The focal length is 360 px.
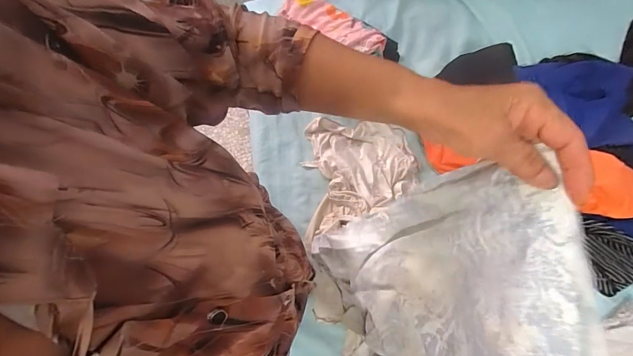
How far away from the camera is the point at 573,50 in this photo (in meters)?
0.930

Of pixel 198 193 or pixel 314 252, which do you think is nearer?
pixel 198 193

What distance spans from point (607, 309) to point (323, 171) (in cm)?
71.9

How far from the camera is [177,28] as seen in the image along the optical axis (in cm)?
28.2

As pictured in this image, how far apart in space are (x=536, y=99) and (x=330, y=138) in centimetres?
67.5

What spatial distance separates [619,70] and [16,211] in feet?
3.931

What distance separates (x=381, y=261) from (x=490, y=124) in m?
0.387

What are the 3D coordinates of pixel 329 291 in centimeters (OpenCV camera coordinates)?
(2.9, 24.6, 77.3)

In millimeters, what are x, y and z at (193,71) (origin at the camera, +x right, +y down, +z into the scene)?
(-99, -85, 284)

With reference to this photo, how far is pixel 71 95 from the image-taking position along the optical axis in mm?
204

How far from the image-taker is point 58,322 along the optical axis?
0.535 ft

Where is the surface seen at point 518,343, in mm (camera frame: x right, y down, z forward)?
(157, 129, 276)

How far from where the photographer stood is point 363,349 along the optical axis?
79.9 cm

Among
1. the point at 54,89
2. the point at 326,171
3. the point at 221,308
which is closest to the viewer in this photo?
the point at 54,89

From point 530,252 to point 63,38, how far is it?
33.8 cm

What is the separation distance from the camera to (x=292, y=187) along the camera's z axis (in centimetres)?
90.4

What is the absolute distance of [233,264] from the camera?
27.6 cm

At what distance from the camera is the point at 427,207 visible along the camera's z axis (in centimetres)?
45.2

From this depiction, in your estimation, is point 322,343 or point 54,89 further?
point 322,343

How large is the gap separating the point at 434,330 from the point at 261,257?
22.2cm

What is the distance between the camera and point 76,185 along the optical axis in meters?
0.195

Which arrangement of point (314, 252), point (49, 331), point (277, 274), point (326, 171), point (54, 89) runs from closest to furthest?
point (49, 331) → point (54, 89) → point (277, 274) → point (314, 252) → point (326, 171)

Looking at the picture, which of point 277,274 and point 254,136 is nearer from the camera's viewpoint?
point 277,274
